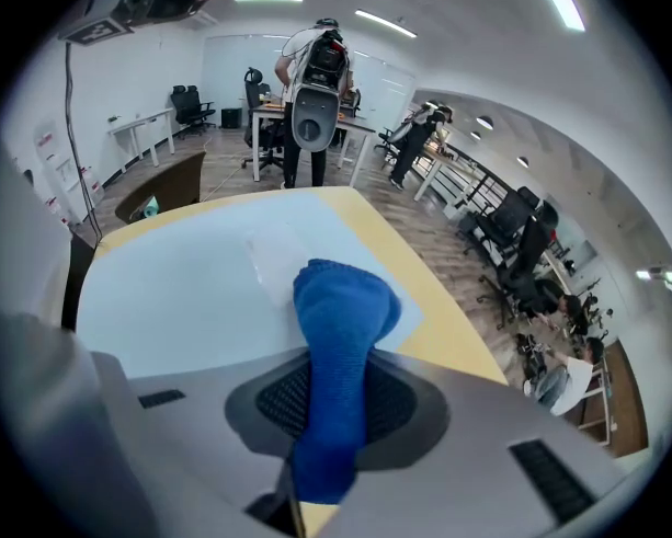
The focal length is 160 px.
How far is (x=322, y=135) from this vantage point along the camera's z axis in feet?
3.254

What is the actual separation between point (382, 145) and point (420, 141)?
259.6cm

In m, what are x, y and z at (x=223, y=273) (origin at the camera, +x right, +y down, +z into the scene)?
(-0.152, 0.006, 0.199)

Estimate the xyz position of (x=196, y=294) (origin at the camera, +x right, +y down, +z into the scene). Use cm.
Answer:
(-17.6, 3.3, 17.4)

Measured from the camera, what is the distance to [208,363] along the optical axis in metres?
0.137

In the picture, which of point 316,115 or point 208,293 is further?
point 316,115

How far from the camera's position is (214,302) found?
17.5 centimetres

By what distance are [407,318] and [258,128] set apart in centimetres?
189.3

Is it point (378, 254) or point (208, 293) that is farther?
point (378, 254)

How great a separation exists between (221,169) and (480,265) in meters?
3.615

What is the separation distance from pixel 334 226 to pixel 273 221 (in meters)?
0.112

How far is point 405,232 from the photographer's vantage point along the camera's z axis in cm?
172.3

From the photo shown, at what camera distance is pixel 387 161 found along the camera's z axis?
3427mm

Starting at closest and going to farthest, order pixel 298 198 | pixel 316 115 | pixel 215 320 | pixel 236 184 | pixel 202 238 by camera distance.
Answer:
pixel 215 320 → pixel 202 238 → pixel 298 198 → pixel 316 115 → pixel 236 184

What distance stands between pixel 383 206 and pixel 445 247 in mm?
937

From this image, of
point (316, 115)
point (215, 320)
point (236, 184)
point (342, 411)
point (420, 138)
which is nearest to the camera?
point (342, 411)

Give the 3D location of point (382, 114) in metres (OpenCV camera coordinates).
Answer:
(1.257, -4.379, 3.505)

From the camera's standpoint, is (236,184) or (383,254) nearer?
(383,254)

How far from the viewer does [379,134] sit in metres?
3.883

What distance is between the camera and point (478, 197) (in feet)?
7.672

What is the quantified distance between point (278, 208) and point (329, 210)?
0.335 feet

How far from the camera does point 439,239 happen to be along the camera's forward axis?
1852mm

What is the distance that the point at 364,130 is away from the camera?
4.454 ft
